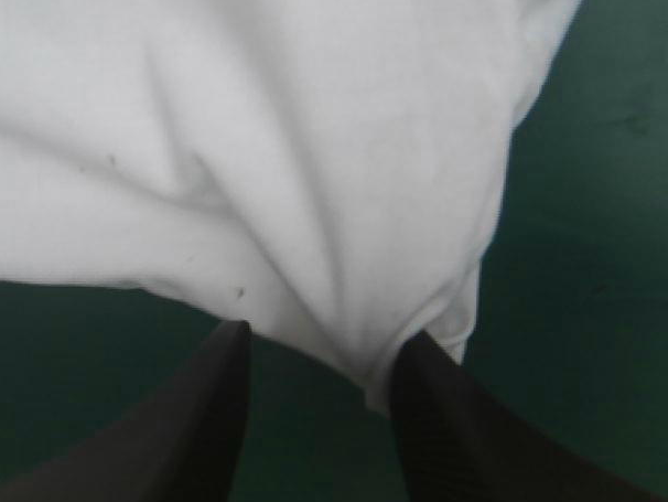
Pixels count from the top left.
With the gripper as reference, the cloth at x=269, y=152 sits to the left.
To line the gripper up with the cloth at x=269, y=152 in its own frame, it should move 0.012 metres left and 0.041 metres up.
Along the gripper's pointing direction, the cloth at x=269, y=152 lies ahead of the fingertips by 0.029 metres.
